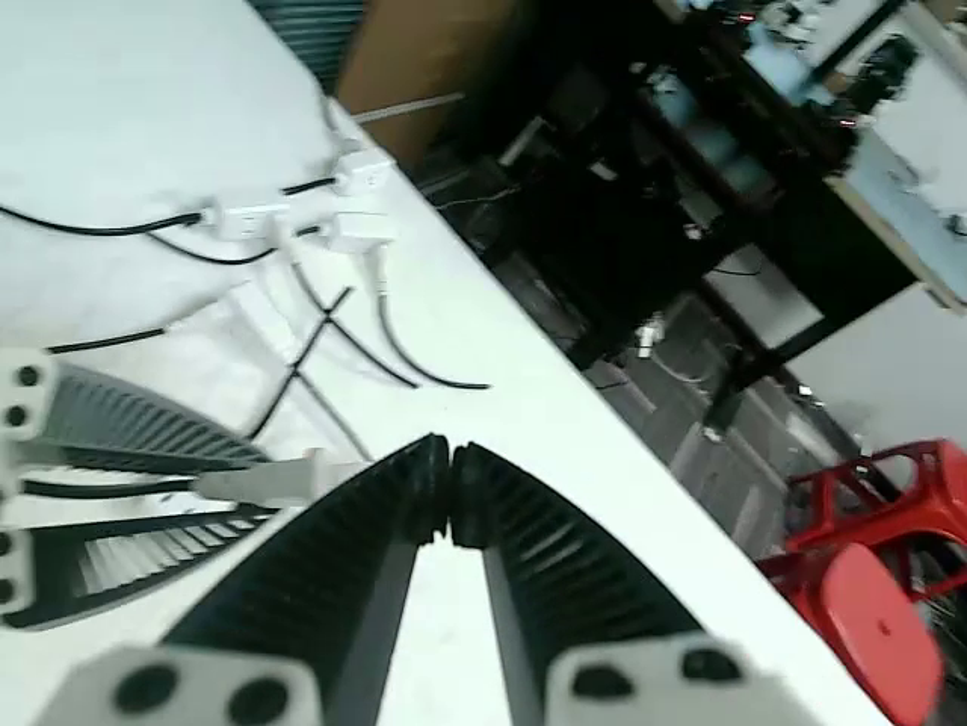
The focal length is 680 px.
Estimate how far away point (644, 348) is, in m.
2.058
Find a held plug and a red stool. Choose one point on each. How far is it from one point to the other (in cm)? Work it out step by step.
Held plug: pixel (284, 481), depth ≈ 19.6 cm
Red stool: pixel (861, 605), depth ≈ 122.6 cm
Difference in the image plane ≈ 84.8 cm
Depth difference = 122.6 - 19.6 = 103.0 cm
Distance = √(difference in the image plane² + depth difference²) = √(84.8² + 103.0²) = 133.4 cm
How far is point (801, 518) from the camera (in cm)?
204.9
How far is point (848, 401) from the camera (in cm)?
230.3
